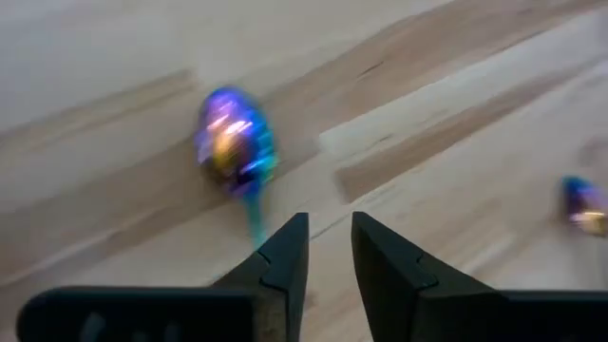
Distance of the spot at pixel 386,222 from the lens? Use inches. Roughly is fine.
Looks like 7 in.

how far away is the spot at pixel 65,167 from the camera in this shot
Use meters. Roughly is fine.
0.13 m or so.

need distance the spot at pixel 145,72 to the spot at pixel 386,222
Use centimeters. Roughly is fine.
It comes to 15 cm.

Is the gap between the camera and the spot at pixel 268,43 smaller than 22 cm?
Yes

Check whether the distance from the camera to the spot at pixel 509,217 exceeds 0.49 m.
No

